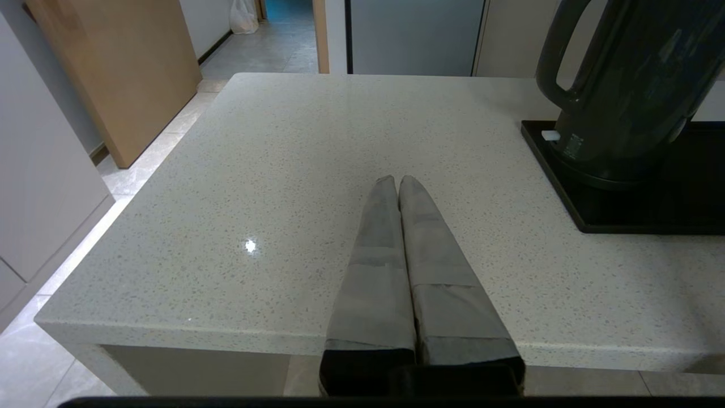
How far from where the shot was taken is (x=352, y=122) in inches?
24.68

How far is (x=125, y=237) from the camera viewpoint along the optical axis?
0.426 m

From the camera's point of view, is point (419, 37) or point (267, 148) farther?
point (419, 37)

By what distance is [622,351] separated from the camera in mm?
321

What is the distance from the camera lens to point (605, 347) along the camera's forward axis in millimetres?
321

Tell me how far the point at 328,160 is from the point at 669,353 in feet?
1.422

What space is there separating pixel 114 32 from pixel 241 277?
2.212 meters

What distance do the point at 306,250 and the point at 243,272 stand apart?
0.069 m

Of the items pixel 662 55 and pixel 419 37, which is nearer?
pixel 662 55

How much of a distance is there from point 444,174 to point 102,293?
0.421 metres

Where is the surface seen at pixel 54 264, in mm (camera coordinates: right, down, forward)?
(-1307, 238, 1543)

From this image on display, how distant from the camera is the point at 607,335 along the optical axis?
1.077ft

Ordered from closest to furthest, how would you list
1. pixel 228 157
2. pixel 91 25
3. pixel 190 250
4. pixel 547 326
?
pixel 547 326, pixel 190 250, pixel 228 157, pixel 91 25

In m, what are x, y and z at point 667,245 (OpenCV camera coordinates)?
(0.338, 0.041, 0.407)

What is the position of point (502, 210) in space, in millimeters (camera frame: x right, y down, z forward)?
(171, 2, 452)

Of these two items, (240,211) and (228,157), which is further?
(228,157)

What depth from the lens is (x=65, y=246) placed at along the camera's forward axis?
1.590 meters

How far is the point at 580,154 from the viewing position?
47.0cm

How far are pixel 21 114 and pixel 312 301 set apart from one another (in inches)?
64.49

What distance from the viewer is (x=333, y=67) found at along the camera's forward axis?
6.502 feet

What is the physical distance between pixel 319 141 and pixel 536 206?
32.5 centimetres

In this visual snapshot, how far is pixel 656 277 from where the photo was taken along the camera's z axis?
0.374 meters

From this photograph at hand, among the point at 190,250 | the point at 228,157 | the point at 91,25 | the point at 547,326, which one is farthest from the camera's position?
the point at 91,25
